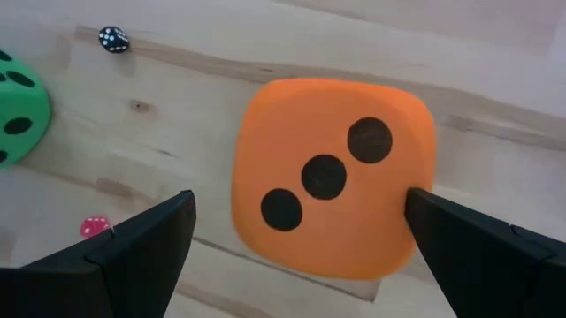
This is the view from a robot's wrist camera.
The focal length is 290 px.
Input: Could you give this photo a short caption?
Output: A gripper hovers over colourful dice of different sizes.
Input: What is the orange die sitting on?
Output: The orange die is sitting on a pale wooden surface.
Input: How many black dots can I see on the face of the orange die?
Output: There are three black dots on the face of the orange die.
Input: Looking at the picture, what's the actual width of the orange die seen at x=332, y=187? Use inches.
Output: 2.7 in wide.
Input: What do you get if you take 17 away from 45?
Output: 28
